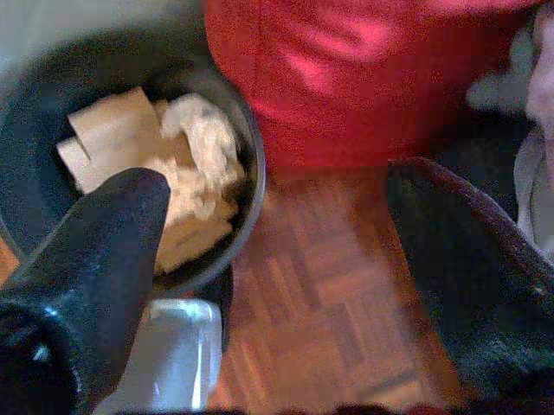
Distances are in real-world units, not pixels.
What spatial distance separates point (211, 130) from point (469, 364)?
0.437 meters

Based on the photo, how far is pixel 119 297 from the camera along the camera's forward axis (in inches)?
2.59

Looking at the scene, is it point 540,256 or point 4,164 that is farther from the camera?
point 4,164

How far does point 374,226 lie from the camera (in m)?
0.674

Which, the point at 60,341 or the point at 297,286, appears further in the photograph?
the point at 297,286

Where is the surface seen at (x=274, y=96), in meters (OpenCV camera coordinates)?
(-0.002, -0.104, 0.340)

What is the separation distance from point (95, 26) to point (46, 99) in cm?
11.6

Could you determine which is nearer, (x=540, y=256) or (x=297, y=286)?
(x=540, y=256)

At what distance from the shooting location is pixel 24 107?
391mm

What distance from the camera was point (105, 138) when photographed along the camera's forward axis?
0.461 m

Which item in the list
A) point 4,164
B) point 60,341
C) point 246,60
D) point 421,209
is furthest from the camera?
point 4,164

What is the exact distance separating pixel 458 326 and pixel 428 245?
1.8cm

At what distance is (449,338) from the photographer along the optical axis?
70 mm

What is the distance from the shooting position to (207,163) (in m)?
0.479

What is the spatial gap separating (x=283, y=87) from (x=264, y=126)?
8.6cm

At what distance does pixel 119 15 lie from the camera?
33.8cm

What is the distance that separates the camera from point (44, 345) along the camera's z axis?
5.5 centimetres

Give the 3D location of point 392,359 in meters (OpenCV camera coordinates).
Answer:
(0.219, 0.296, 0.662)

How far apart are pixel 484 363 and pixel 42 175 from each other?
511 millimetres

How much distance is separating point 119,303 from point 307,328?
0.651 metres

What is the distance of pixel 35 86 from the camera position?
37.7 centimetres

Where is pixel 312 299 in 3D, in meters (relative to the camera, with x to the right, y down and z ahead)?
(0.067, 0.184, 0.671)

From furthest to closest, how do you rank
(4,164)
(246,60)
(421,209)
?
1. (4,164)
2. (246,60)
3. (421,209)
